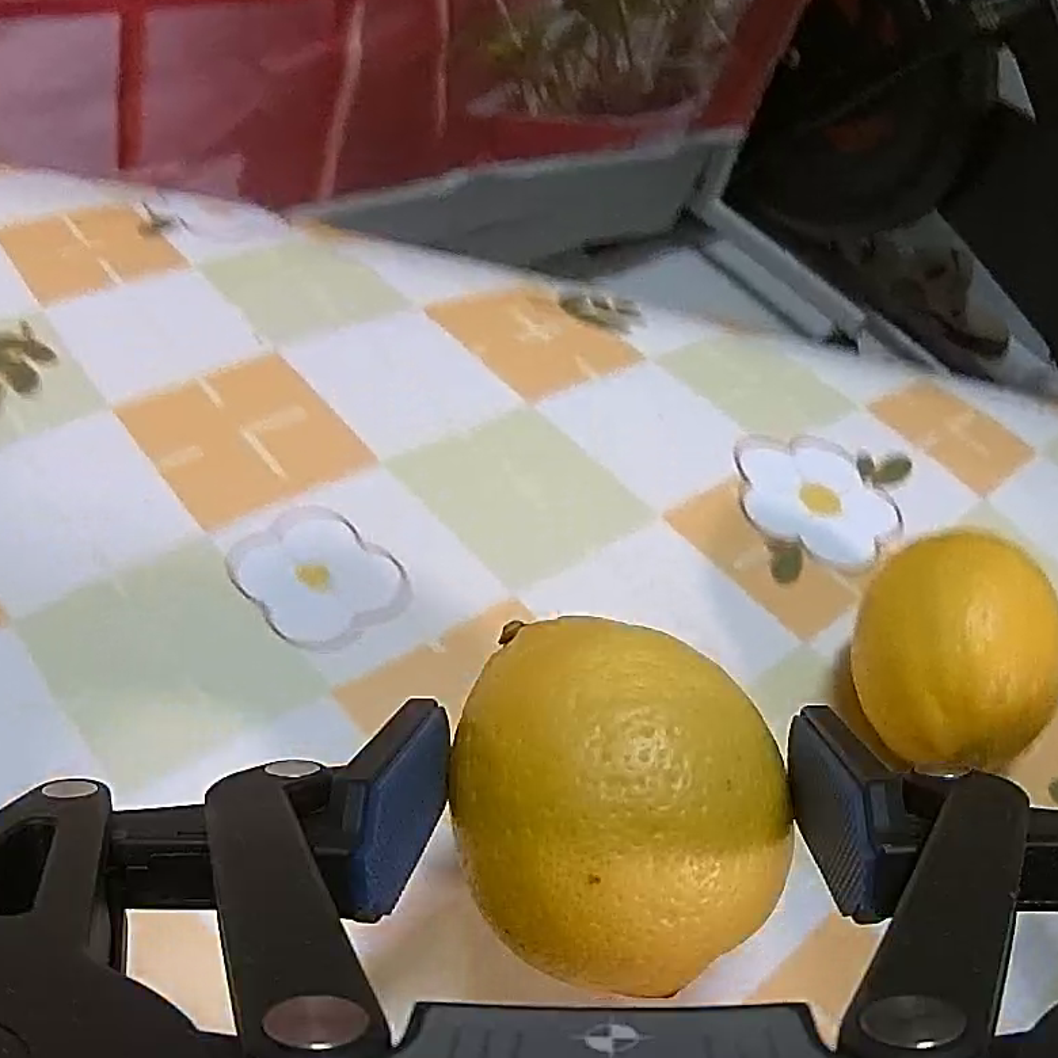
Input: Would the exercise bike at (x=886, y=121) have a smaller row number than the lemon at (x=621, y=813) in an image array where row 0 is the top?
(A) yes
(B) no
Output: (A)
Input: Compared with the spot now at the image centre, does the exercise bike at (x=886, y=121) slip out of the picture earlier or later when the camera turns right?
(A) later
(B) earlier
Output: (A)
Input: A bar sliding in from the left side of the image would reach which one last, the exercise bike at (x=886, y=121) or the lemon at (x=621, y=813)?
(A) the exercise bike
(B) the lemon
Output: (A)
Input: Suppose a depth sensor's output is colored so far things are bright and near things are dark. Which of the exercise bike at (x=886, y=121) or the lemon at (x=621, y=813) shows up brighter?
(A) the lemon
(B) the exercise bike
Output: (B)
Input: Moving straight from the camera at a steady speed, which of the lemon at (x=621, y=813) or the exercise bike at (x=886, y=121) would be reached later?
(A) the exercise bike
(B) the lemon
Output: (A)
